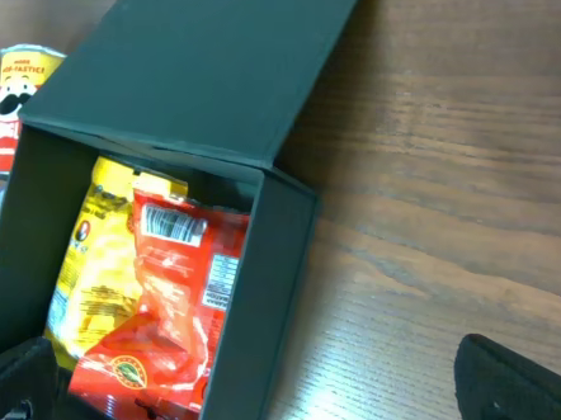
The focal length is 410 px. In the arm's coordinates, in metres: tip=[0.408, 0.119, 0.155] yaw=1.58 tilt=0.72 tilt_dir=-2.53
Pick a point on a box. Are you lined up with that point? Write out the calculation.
Box: at (175, 93)
Going straight down, the gripper lands at: (375, 313)
Offset right in the image: about -0.098 m
Offset up in the image: about 0.127 m
Image right, in the arm's axes = (cos(yaw), sin(yaw)) = (cos(1.58), sin(1.58)) = (-0.009, 1.000)
Image up, in the arm's axes = (-sin(yaw), cos(yaw)) = (-1.000, -0.009)
Move = offset right * image right + offset up * image up = -0.098 * (-0.009, 1.000) + 0.127 * (-1.000, -0.009) = (-0.126, -0.099) m
New position = tip + move = (0.408, 0.119) + (-0.126, -0.099) = (0.282, 0.020) m
Distance to move = sqrt((-0.126)^2 + (-0.099)^2) = 0.160 m
Lined up (within 0.02 m)? 0.160 >= 0.02, so no
